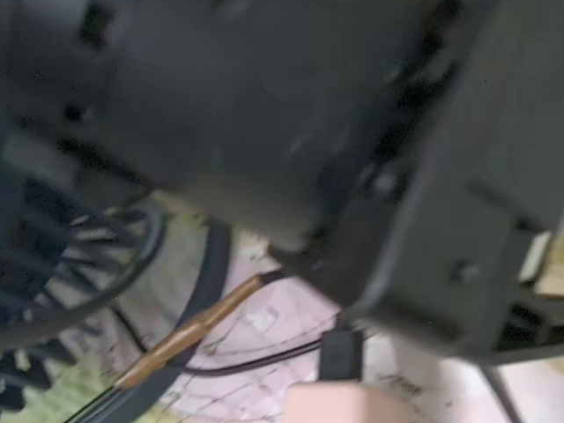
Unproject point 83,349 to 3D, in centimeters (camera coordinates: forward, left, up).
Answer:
(24.2, 6.7, -4.8)

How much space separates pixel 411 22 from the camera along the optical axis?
91 mm

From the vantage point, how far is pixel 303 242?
0.336 feet

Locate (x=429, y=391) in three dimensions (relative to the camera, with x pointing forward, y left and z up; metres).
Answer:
(0.181, -0.046, -0.053)

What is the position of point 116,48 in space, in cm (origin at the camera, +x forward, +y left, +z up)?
(9.0, 1.9, 1.9)

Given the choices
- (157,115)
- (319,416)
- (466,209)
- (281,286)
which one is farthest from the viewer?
(281,286)

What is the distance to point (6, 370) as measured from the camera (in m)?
0.19

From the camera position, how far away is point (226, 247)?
23.4 cm

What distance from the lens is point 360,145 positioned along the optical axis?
9.2cm

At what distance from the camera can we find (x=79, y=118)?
99 mm

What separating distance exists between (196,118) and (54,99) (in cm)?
1.9

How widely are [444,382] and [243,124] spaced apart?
120 millimetres

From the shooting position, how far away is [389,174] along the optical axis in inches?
3.13

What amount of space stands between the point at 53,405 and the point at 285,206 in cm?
17.4

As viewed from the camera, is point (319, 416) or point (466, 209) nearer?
point (466, 209)

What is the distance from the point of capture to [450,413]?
175mm

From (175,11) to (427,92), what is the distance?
34 millimetres

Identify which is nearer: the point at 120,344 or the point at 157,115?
the point at 157,115

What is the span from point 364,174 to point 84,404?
178 mm

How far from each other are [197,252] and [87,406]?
0.200 ft

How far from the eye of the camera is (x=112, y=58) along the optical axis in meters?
0.09

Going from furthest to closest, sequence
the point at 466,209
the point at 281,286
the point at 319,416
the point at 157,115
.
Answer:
1. the point at 281,286
2. the point at 319,416
3. the point at 157,115
4. the point at 466,209
